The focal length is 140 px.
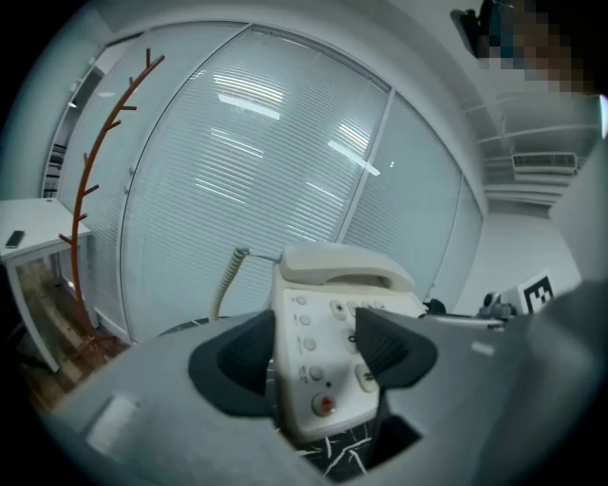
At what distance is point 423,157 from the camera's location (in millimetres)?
753

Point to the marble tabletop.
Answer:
(343, 454)

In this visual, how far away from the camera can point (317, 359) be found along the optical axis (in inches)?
2.79

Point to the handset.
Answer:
[345,266]

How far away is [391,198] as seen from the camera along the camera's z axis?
71.9 centimetres

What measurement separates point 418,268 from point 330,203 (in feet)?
3.117

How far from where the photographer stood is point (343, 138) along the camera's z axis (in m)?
0.586

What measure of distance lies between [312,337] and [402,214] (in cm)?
93.5

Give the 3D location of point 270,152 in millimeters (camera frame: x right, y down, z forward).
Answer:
(-146, -369, 521)

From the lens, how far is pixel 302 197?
1.956 feet

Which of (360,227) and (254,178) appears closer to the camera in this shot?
(254,178)

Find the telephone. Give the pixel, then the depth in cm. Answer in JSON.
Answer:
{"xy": [323, 328], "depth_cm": 8.8}

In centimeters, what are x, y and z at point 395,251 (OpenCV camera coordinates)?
(56.6, 5.5, 81.9)

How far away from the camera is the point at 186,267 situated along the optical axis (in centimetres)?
51.4

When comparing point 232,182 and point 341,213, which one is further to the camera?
point 341,213

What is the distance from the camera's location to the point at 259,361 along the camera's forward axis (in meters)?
0.067

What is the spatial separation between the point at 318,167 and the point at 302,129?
7.39 inches

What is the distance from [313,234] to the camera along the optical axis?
643 mm

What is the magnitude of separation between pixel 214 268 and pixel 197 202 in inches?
11.12

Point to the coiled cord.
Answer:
(225, 281)
